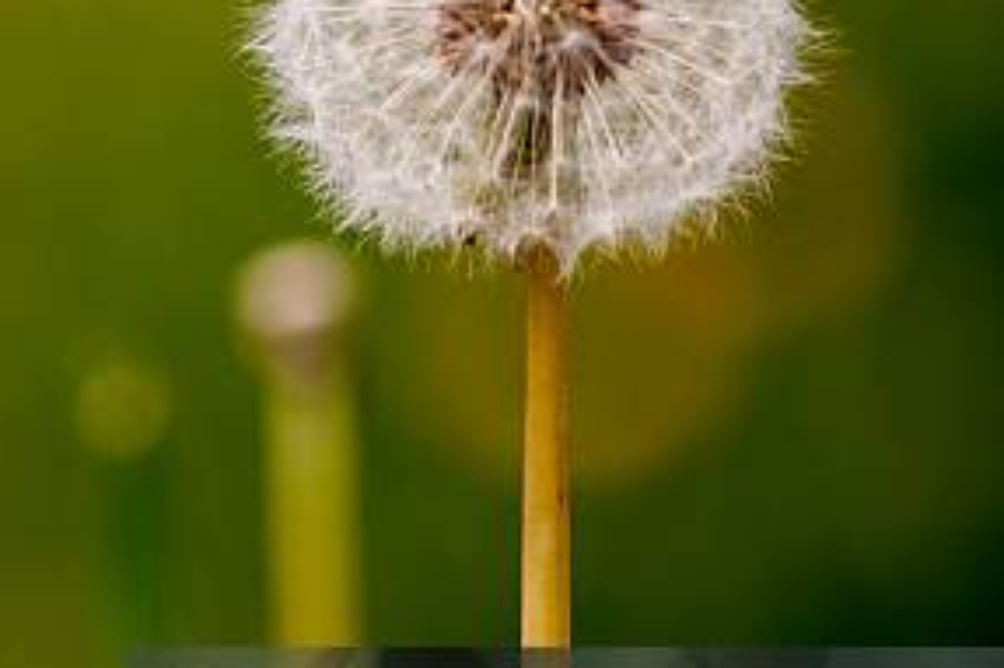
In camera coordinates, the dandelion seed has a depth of 12.2 inches.
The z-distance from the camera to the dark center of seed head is 12.2 inches.
